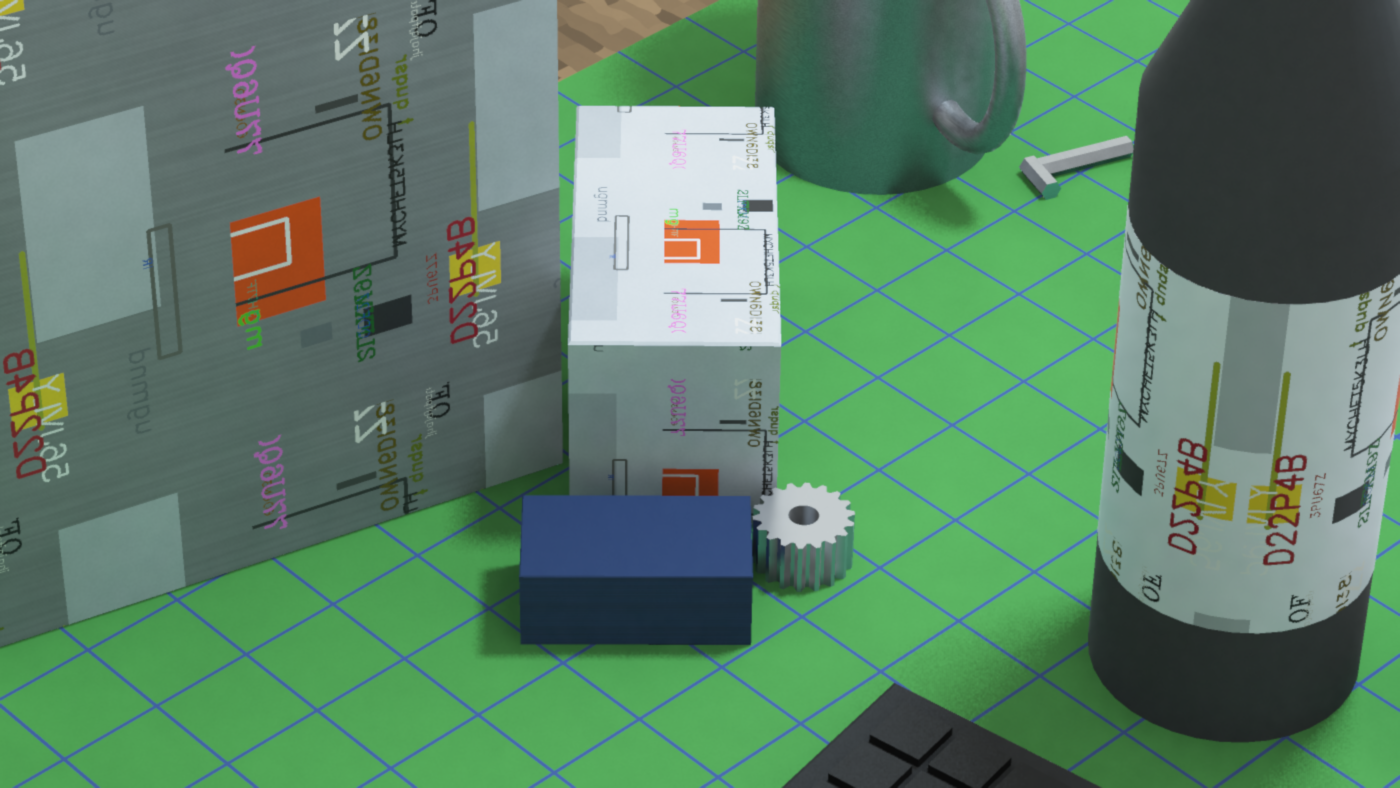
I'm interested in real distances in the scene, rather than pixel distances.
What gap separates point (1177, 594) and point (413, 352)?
22.7 cm

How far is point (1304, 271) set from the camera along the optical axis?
1020mm

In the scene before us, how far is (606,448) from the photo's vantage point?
117.0 centimetres

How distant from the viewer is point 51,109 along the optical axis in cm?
104.9

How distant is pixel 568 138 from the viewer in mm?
1343

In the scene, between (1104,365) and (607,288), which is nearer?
(607,288)

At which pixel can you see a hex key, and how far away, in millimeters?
[1072,163], 1327 millimeters

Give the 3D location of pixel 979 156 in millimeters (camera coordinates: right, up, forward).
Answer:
(91, 77, 1334)

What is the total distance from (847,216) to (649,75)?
102mm

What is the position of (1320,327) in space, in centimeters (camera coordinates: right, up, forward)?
(15.6, 1.7, 103.2)

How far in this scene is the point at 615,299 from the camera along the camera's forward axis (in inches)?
45.78

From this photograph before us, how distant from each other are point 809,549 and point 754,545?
0.020 meters

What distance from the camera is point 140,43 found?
3.446 feet

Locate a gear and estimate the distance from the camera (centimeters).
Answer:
(802, 537), 116.0 centimeters

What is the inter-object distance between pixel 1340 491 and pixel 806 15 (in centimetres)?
29.2

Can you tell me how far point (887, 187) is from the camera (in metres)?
1.318

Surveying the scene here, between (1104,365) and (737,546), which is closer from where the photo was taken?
(737,546)

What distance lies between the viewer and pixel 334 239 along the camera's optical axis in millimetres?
1119
